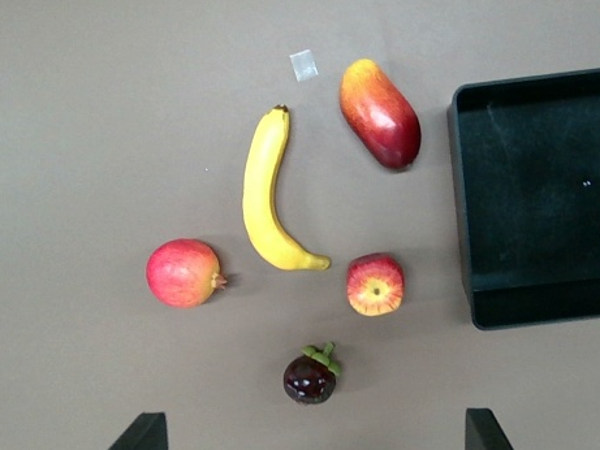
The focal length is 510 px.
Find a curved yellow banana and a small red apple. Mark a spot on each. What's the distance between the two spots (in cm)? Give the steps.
Curved yellow banana: pixel (268, 189), depth ~ 55.8 cm
Small red apple: pixel (375, 285), depth ~ 53.7 cm
Difference in the image plane ~ 15.6 cm
Depth difference = 55.8 - 53.7 = 2.1 cm
Straight-line distance = sqrt(difference in the image plane**2 + depth difference**2) = sqrt(15.6**2 + 2.1**2) = 15.7 cm
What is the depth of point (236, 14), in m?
0.551
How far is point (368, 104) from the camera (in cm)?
51.6
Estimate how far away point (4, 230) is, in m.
0.600
